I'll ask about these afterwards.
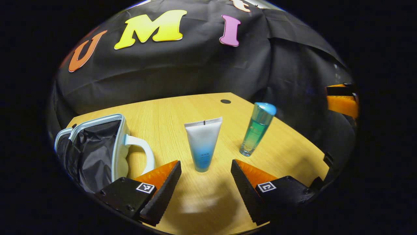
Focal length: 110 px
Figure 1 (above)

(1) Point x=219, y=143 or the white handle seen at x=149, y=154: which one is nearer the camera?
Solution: The white handle seen at x=149, y=154
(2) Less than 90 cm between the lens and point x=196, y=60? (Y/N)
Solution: Y
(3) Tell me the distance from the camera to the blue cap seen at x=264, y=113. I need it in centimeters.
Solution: 15 cm
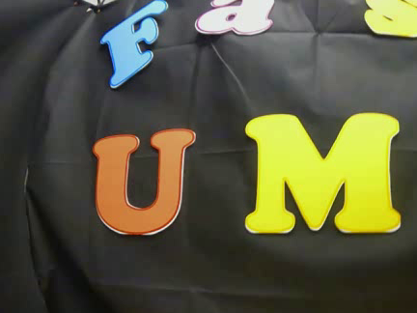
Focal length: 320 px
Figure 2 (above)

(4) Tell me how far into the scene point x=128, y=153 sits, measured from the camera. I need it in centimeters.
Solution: 82 cm
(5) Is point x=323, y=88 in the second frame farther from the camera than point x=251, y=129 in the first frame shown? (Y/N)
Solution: Y
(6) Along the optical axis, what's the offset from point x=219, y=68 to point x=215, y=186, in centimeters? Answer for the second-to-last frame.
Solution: -38 cm
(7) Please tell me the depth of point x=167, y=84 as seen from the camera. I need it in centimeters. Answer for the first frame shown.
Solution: 46 cm
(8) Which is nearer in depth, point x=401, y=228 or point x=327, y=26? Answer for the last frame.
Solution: Point x=401, y=228
